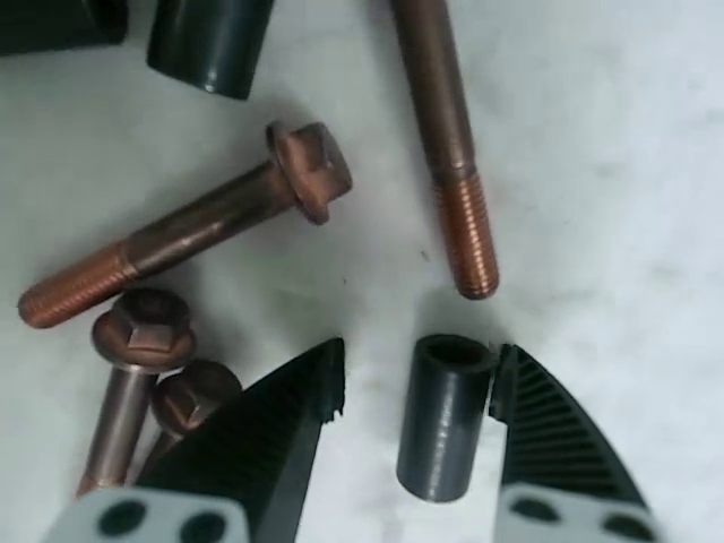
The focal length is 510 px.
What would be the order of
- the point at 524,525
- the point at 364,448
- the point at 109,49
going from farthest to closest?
1. the point at 364,448
2. the point at 109,49
3. the point at 524,525

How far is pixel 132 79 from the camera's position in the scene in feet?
0.324

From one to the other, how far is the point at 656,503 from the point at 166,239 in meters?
0.145

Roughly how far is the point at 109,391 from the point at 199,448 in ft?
0.116

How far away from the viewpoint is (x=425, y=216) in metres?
0.111

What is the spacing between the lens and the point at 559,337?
4.84 inches

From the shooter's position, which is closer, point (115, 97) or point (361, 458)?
point (115, 97)

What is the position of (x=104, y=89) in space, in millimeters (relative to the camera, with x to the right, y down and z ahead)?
(-52, -35, 99)

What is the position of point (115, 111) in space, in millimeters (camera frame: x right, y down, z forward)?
(-51, -32, 101)

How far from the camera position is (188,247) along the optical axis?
0.334 feet

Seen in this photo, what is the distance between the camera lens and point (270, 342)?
0.395 ft

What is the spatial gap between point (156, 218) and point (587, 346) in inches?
4.08

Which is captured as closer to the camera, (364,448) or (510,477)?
(510,477)

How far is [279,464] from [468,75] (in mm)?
81

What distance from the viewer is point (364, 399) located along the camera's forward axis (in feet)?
0.417

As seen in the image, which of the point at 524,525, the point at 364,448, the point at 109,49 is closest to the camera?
the point at 524,525

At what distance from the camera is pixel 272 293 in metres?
0.116

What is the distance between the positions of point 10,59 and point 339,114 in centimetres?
6.4

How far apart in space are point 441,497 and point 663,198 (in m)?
0.082

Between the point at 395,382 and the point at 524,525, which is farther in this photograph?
the point at 395,382

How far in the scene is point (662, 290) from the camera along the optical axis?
11.9 centimetres

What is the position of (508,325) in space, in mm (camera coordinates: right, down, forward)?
(32, 13, 121)

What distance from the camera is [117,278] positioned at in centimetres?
10.4
